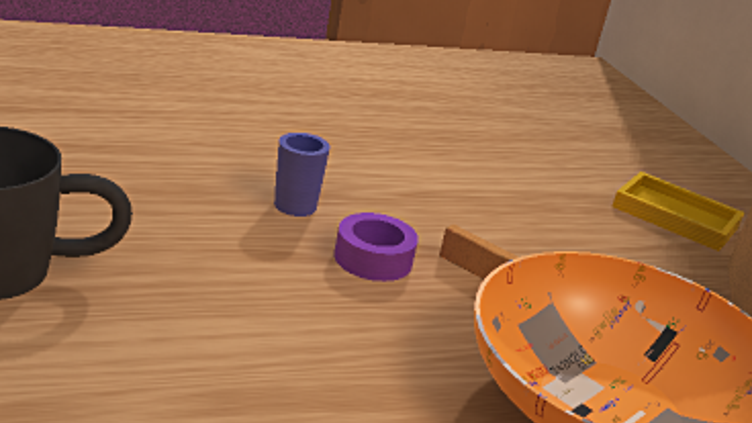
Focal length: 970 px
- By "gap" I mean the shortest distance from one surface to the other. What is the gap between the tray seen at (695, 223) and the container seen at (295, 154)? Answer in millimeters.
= 225
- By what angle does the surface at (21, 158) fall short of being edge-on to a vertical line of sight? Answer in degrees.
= 2
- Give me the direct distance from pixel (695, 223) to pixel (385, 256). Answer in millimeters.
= 252
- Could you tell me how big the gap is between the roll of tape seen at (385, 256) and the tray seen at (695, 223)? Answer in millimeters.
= 193
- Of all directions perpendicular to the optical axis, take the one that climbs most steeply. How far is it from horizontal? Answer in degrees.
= 62
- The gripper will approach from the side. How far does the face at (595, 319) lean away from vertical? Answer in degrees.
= 54
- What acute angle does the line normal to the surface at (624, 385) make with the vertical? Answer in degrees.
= 0
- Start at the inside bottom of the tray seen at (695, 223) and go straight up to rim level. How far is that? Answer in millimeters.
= 9
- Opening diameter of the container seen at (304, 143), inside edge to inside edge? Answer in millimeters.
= 24
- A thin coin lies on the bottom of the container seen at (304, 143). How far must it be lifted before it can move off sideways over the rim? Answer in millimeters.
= 41
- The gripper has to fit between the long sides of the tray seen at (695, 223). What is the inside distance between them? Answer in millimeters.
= 43
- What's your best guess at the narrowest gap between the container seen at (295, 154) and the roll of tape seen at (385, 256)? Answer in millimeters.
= 35
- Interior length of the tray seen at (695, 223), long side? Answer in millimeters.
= 73
